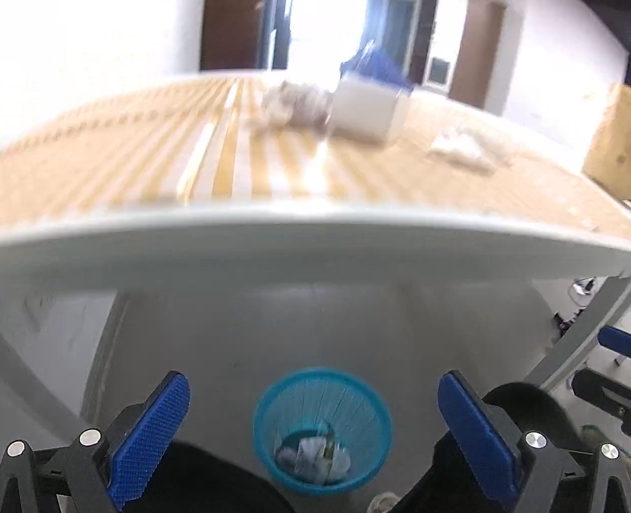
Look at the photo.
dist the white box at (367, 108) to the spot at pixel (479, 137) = 16.9cm
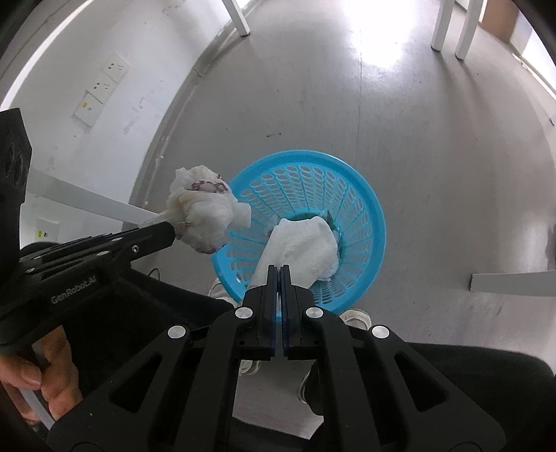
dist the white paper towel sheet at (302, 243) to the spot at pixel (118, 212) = 51.7cm
